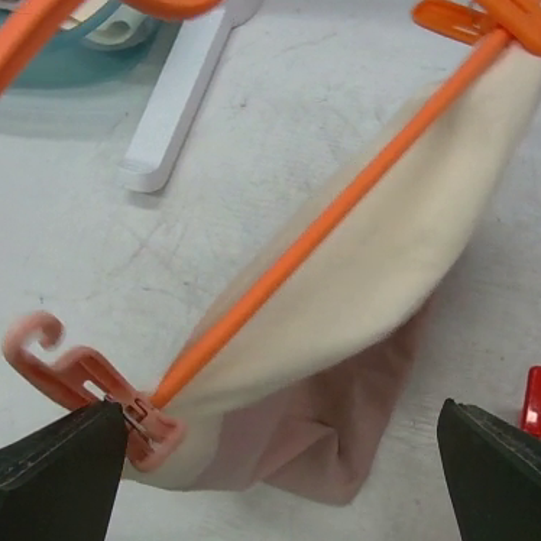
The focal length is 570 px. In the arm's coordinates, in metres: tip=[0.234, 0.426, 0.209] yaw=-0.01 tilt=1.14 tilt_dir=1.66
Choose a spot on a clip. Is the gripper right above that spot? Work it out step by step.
Clip: at (65, 381)
Where the gripper would land: (347, 453)
Error right in the image ≈ -0.048 m
Error up in the image ≈ 0.006 m
Image right, in the arm's axes = (cos(yaw), sin(yaw)) = (cos(-0.01), sin(-0.01)) = (1.000, -0.010)
Image up, in the arm's axes = (-sin(yaw), cos(yaw)) = (0.010, 1.000)
Move = error right × image right + error up × image up = -0.048 × (1.000, -0.010) + 0.006 × (0.010, 1.000) = (-0.048, 0.006) m
Target = tip + move = (0.234, 0.426) + (-0.048, 0.006) = (0.186, 0.432) m
Distance to move = √((-0.048)² + 0.006²) = 0.048 m
Lined up (within 0.02 m)? 0.048 ≥ 0.02, so no
